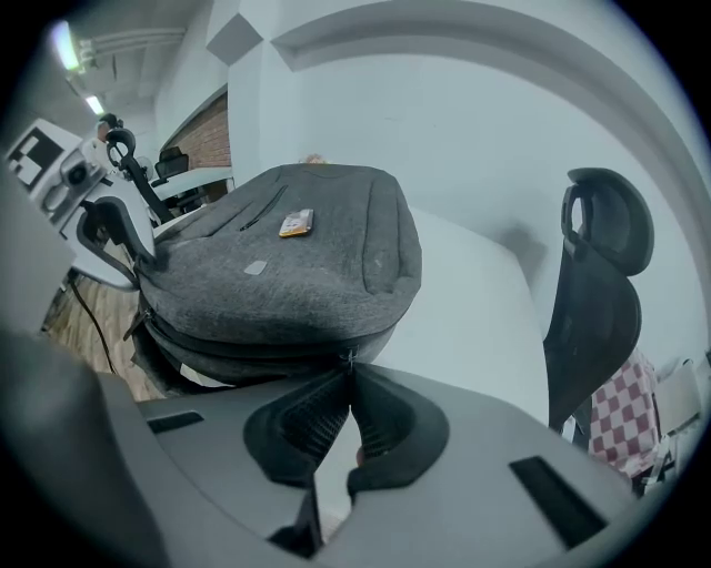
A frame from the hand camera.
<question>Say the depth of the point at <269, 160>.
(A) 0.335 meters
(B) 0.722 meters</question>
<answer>(B) 0.722 meters</answer>
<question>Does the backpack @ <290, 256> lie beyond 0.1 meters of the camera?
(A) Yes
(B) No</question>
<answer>(A) Yes</answer>
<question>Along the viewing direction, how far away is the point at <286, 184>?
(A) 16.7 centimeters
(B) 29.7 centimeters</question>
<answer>(B) 29.7 centimeters</answer>
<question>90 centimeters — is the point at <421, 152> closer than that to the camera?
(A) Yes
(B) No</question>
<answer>(A) Yes</answer>
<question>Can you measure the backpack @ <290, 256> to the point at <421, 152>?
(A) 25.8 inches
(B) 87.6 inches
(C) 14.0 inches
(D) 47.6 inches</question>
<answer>(A) 25.8 inches</answer>
